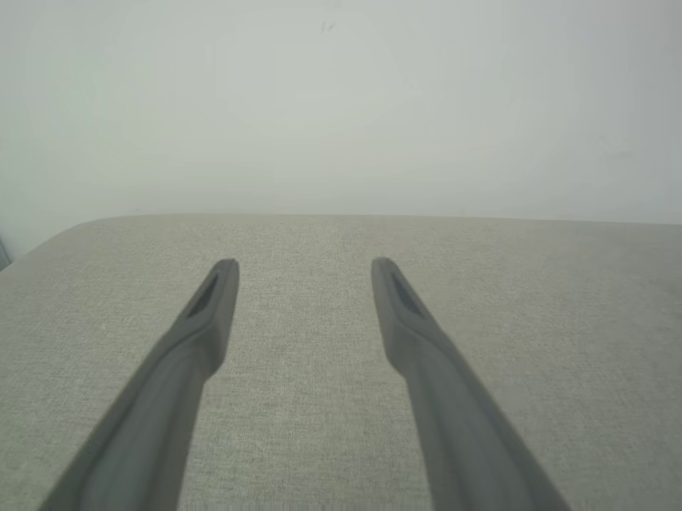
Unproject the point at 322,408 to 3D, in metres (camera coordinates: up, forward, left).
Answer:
(-0.100, 0.230, 0.012)

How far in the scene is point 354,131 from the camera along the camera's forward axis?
0.608 metres

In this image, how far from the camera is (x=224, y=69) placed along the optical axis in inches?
21.72

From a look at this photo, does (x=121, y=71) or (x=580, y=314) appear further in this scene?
(x=121, y=71)

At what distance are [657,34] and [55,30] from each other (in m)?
0.975

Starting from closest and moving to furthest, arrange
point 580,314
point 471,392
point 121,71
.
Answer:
point 471,392 < point 580,314 < point 121,71

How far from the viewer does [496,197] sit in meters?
0.678

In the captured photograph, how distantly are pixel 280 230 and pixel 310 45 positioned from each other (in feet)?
1.041

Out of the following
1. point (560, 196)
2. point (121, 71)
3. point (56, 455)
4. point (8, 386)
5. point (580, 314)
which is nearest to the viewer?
point (56, 455)

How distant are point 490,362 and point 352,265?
0.526 ft

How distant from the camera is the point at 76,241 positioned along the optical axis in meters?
0.427

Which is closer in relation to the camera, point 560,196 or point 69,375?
point 69,375

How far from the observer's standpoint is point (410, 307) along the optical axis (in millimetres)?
88

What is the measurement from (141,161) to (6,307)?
1.313 feet

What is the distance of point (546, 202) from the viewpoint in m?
0.685

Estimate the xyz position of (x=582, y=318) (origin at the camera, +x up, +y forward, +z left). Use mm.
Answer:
(-55, 311, -210)

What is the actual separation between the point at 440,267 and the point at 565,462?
200 mm

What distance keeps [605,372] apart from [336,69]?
1.740ft

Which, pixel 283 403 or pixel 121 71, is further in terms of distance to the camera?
pixel 121 71

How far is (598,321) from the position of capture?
308 millimetres

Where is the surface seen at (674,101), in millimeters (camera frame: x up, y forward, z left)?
(266, 592, -575)

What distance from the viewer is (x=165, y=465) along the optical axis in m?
0.060

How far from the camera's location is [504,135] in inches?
24.34
